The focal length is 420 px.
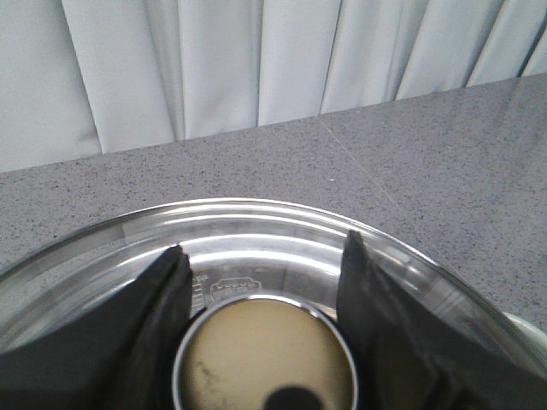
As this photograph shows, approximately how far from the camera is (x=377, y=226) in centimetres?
42.1

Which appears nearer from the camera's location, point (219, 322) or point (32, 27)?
point (219, 322)

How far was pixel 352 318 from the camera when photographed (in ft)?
0.367

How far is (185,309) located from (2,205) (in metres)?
0.377

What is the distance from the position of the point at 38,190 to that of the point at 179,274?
1.251 ft

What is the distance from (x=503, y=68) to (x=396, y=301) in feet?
2.331

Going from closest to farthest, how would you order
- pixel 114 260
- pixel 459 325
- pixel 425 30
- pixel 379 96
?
1. pixel 459 325
2. pixel 114 260
3. pixel 425 30
4. pixel 379 96

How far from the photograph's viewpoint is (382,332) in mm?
92

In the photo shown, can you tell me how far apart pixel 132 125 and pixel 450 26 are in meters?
0.433

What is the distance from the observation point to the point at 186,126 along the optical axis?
49.9 cm

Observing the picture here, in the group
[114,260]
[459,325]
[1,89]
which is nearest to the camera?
[459,325]

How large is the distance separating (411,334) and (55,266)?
0.147 m

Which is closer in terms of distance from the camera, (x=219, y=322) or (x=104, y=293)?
(x=219, y=322)

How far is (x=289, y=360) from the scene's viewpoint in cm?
9.4

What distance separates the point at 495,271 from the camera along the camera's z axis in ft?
1.270

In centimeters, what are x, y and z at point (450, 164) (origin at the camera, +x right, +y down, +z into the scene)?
(21.3, -2.6, 50.9)

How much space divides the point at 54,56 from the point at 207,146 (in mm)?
181

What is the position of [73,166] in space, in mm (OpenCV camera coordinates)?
(-216, -22, 455)

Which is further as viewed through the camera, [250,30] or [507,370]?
[250,30]

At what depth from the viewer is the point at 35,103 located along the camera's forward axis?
40.5 centimetres

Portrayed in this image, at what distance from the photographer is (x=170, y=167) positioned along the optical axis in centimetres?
46.5

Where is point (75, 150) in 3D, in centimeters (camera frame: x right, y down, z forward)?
(-21.5, -3.8, 45.7)

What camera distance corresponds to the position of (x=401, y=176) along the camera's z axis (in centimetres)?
48.4
